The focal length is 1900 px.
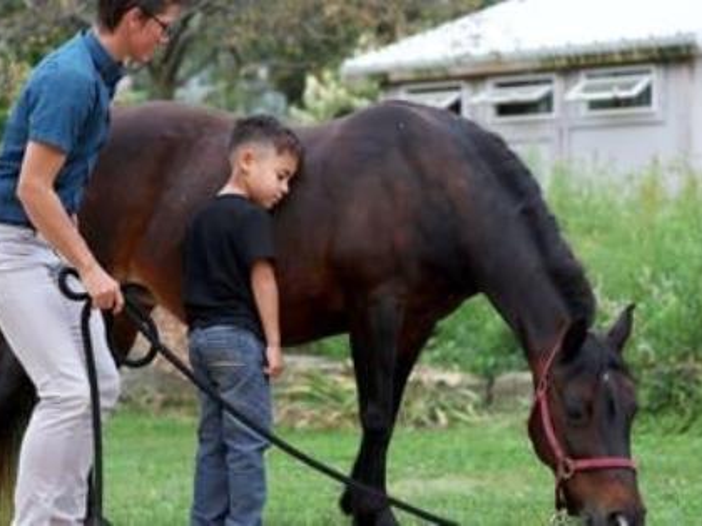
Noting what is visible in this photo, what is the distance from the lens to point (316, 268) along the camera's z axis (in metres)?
7.22

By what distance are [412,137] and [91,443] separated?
78.9 inches

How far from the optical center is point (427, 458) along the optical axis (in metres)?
10.3

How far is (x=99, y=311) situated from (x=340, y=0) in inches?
375

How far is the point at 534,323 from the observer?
6.55 meters

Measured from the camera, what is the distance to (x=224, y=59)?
28.6m

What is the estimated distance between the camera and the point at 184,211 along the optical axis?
757cm

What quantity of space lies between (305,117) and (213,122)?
15.1m

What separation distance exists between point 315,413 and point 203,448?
5.69m

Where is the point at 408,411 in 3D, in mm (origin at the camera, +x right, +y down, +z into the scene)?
(370, 955, 12201)

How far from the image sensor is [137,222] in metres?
7.68

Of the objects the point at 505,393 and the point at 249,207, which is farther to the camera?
the point at 505,393

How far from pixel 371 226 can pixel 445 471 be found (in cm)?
287

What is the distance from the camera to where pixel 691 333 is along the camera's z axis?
11.7 metres

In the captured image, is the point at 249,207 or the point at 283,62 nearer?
the point at 249,207

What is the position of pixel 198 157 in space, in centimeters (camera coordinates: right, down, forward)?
(-62, -43, 768)

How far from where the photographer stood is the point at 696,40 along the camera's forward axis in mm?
20122

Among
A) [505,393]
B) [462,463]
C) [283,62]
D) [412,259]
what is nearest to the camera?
[412,259]

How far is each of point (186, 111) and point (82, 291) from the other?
236 cm

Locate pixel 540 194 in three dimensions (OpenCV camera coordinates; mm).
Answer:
(700, -253, 7008)

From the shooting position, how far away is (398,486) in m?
9.03

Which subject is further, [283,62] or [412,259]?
[283,62]

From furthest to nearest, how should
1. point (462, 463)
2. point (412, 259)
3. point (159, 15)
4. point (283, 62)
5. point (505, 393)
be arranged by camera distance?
point (283, 62) > point (505, 393) > point (462, 463) > point (412, 259) > point (159, 15)
